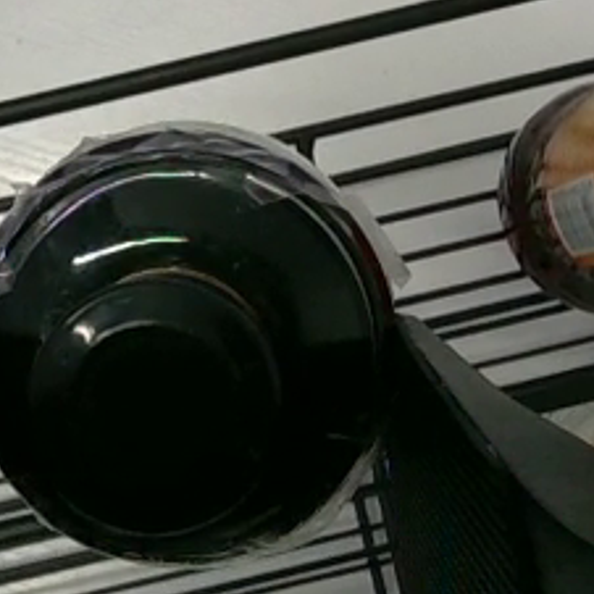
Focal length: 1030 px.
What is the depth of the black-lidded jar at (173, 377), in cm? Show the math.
Physical size ≈ 5.8 cm
Edges: (151, 564), (205, 125)
Size in the image = sqrt((205 - 151)^2 + (564 - 125)^2) = 442 px
Depth = focal length * physical size / size in the image = 1030 * 5.8 / 442 = 13.5 cm
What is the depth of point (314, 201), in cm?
13.7
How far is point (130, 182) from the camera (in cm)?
13.4
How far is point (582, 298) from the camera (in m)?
0.275
